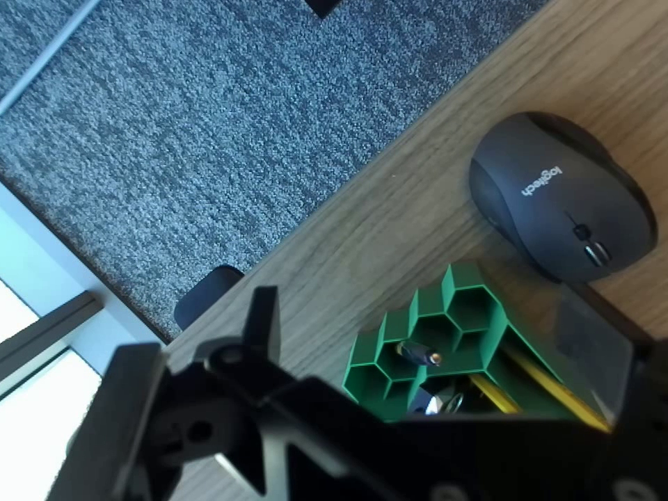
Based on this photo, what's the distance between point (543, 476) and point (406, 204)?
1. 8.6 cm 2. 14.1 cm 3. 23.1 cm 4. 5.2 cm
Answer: 3
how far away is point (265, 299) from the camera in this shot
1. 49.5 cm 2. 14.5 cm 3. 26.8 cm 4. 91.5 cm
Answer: 2
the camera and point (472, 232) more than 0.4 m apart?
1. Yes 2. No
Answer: 2
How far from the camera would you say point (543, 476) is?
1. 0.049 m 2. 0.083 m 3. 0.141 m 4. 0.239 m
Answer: 2
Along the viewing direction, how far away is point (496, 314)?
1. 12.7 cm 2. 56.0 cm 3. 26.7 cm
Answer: 3
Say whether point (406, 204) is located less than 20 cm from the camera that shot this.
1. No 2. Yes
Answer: 1
